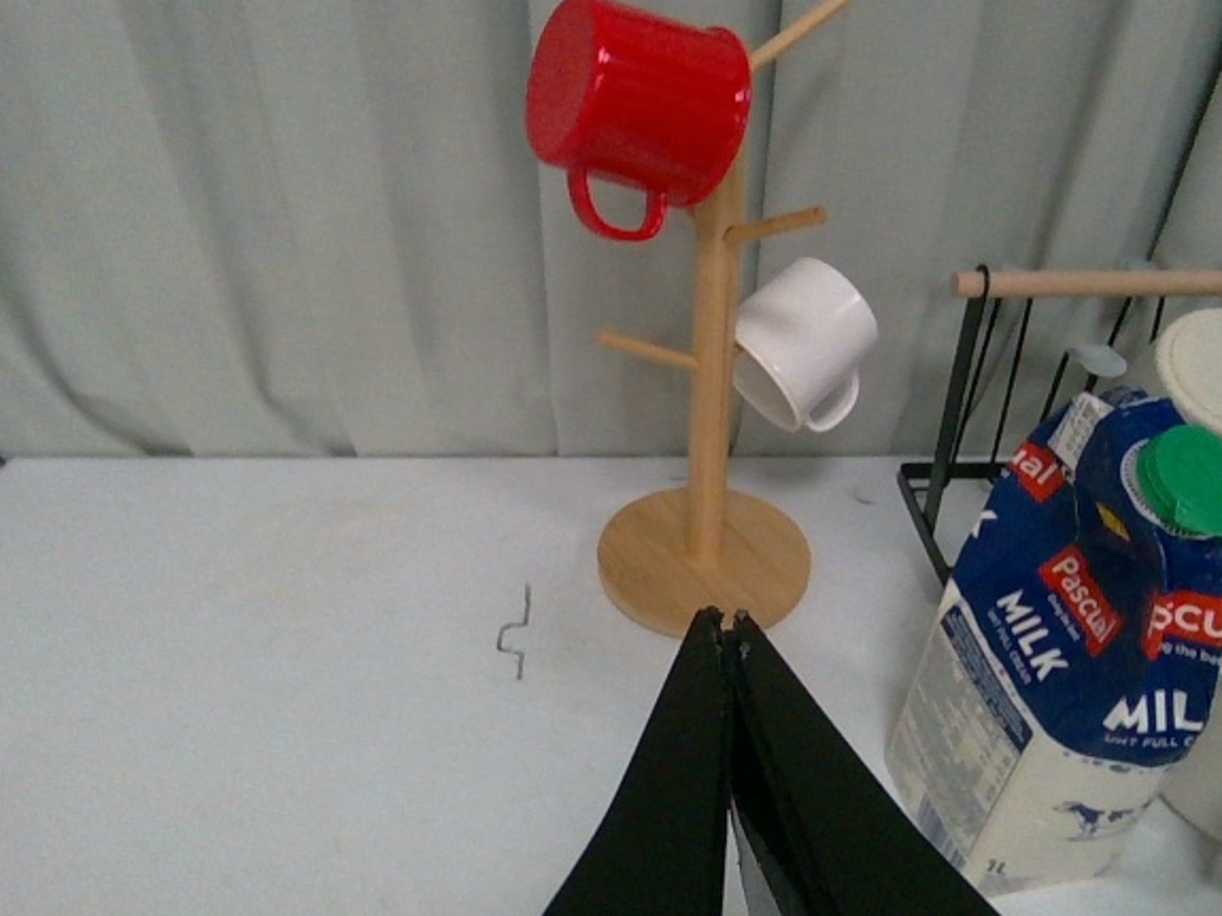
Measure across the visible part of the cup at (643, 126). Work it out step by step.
Physical size ≈ 8.9 cm
Edge pixels: (527, 97), (737, 151)
Size in pixels = √((737 − 527)² + (151 − 97)²) = 217 px
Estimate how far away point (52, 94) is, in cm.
42.9
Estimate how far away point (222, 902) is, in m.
0.344
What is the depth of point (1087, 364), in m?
0.392
